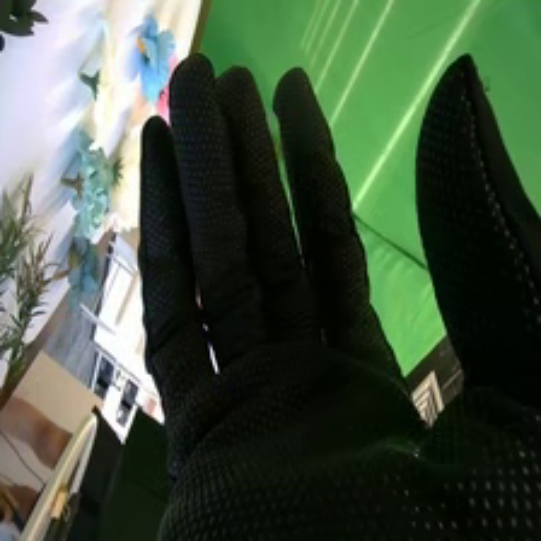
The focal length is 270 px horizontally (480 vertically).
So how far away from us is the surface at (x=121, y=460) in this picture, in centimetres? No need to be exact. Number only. 72
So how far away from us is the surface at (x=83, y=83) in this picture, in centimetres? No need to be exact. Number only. 19
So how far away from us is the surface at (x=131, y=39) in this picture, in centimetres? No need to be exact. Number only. 23
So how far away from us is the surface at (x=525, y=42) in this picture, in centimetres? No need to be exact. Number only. 71
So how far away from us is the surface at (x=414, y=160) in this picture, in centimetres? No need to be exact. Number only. 86
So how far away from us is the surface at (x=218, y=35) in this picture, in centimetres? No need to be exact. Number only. 82
